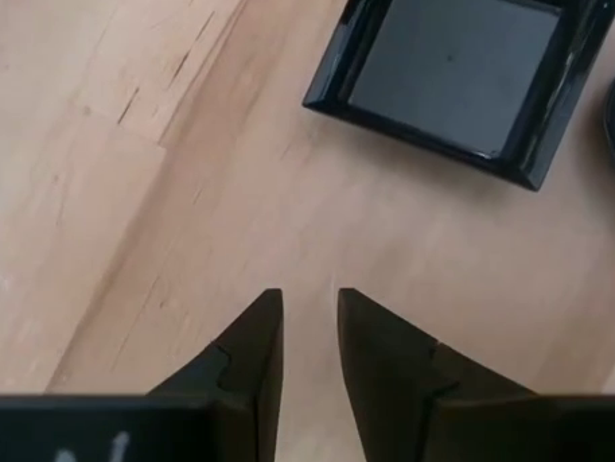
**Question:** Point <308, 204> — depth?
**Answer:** 0.129 meters

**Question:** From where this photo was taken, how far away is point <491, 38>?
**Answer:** 0.122 meters

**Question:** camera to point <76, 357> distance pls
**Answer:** 0.133 meters

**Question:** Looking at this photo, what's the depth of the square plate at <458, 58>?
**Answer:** 0.122 meters

